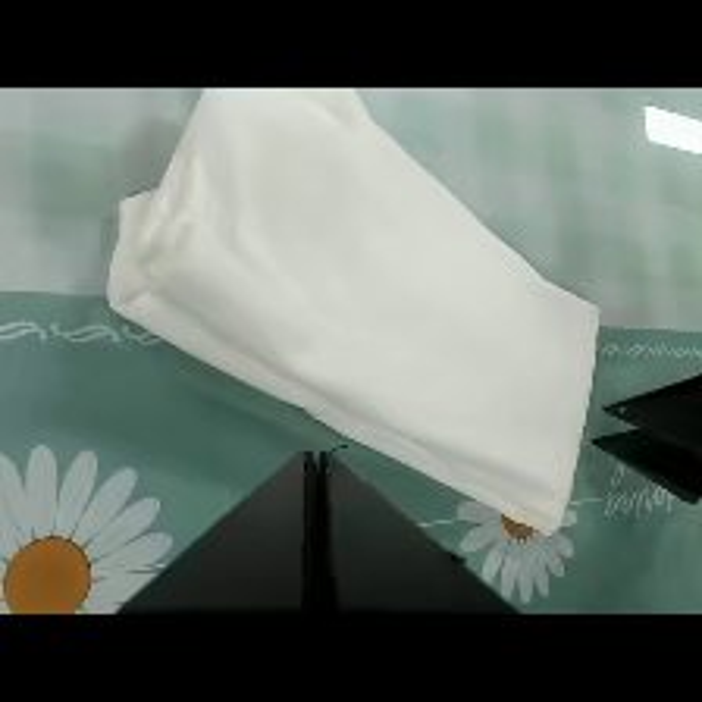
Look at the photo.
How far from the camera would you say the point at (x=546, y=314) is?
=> 54.6 cm.
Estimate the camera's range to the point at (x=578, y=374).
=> 54.9 cm.
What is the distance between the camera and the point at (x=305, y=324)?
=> 41.7 cm.
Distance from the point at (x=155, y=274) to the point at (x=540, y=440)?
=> 28.0 cm.
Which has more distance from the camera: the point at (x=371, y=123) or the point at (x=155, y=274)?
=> The point at (x=371, y=123).
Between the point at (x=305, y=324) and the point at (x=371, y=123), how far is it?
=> 15.2 cm.
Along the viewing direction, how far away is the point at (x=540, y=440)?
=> 50.7 cm.
